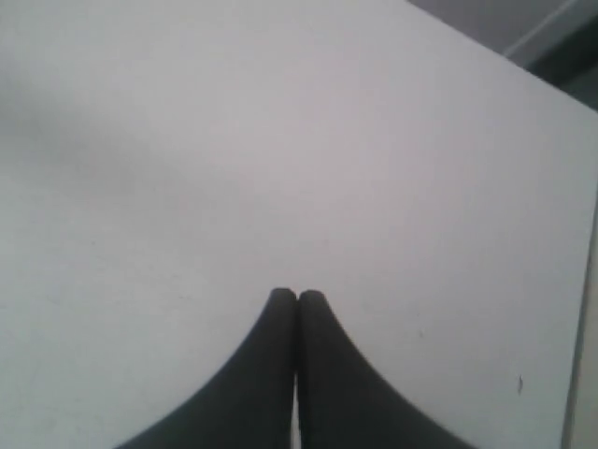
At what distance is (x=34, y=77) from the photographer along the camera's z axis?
1.248 ft

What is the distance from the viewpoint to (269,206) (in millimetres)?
397

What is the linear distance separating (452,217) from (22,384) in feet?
1.228

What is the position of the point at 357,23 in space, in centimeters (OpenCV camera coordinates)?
(6.4, -19.3, 49.5)

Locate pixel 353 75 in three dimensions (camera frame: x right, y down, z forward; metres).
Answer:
(0.057, -0.132, 0.470)

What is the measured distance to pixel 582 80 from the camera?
36.47 inches

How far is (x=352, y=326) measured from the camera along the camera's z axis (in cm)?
38.3

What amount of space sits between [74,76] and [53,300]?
0.187 m

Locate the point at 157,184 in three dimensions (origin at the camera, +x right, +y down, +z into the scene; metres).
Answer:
(-0.115, -0.016, 0.377)

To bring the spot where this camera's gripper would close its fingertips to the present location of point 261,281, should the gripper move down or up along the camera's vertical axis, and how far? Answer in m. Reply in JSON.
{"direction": "down", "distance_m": 0.030}

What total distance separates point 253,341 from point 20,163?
0.338 meters

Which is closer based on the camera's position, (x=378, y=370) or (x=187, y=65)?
(x=378, y=370)

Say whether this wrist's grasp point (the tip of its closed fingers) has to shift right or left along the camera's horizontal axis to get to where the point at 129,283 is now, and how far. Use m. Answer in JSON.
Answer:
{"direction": "left", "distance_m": 0.125}

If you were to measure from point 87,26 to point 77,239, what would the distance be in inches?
7.65

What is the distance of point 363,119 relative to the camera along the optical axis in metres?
0.455

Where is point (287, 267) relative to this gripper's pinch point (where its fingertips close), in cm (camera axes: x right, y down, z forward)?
(-0.8, 2.1, 26.3)

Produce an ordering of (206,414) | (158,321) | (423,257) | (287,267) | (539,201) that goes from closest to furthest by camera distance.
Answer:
(206,414) → (158,321) → (287,267) → (423,257) → (539,201)

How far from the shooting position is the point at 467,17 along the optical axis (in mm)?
981

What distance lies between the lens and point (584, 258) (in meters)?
0.473

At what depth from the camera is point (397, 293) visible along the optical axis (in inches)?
15.87

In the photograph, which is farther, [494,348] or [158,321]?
[494,348]

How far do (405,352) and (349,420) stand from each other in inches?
13.65

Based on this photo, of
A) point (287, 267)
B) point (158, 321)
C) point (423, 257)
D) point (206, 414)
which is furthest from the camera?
point (423, 257)

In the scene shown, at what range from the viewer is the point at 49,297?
1.080ft

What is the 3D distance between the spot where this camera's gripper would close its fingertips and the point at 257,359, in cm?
3.8

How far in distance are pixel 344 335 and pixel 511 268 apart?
1.328ft

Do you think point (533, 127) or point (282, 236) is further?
point (533, 127)
